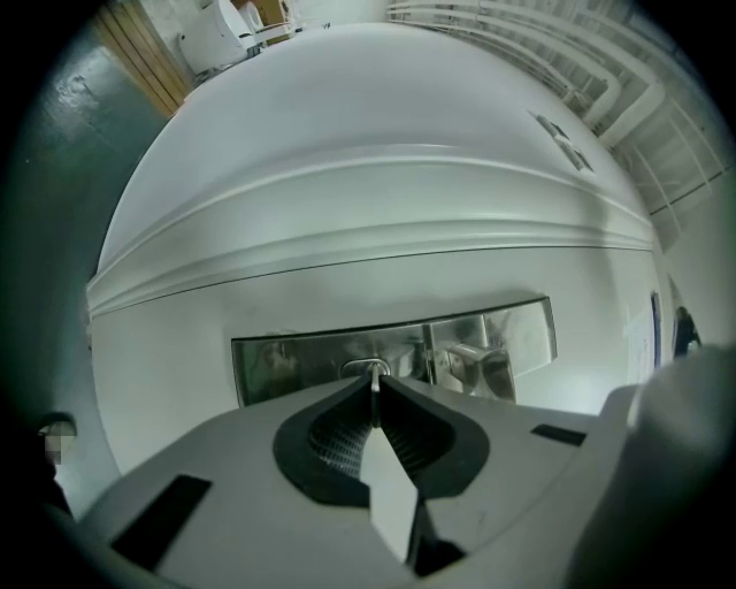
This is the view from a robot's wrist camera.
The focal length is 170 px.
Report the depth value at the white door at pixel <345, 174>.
The white door at pixel <345, 174> is at a depth of 14.3 cm.
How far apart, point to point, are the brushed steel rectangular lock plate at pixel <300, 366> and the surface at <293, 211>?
The Euclidean distance from the brushed steel rectangular lock plate at pixel <300, 366> to the surface at <293, 211> measures 13.9 cm.
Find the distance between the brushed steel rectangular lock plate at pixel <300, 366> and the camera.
The brushed steel rectangular lock plate at pixel <300, 366> lies at roughly 13.1 cm from the camera.
